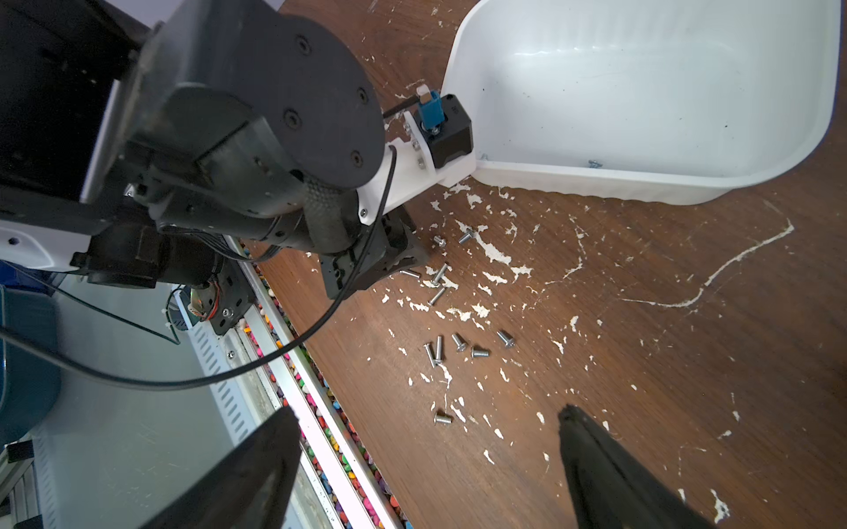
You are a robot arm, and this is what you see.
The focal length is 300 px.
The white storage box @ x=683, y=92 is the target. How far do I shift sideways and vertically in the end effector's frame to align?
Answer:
Right: 21.7 cm and up: 9.2 cm
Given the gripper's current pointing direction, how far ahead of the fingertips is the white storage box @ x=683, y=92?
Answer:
Approx. 22.2 cm
